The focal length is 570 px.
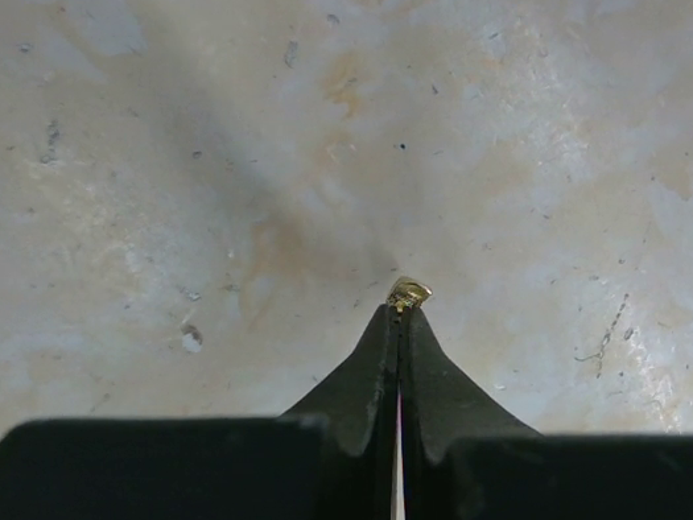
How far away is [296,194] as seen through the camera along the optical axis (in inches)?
6.07

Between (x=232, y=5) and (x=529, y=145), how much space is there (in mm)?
84

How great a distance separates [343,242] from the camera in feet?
0.528

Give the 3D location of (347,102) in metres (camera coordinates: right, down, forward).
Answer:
(0.001, -0.040, 0.145)

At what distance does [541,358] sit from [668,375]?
0.164 ft

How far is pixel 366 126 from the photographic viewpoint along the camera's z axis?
0.148m

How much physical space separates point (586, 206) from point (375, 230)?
0.063m

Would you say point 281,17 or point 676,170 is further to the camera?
point 676,170

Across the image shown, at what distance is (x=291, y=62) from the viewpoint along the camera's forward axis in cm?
14.0

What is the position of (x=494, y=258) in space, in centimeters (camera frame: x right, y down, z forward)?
(4.4, -0.1, 16.6)

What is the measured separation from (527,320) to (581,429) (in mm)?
54

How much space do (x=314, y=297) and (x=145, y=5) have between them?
85 mm

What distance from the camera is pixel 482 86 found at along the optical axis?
145mm

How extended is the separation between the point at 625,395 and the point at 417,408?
143 mm

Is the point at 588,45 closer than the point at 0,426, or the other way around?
the point at 588,45

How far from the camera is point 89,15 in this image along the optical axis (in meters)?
0.133

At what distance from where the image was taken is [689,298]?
178 mm

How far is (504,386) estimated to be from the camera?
187 millimetres

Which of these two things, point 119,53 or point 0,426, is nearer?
point 119,53

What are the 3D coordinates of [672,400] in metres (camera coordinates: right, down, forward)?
(0.117, 0.051, 0.196)

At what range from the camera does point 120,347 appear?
0.170 metres
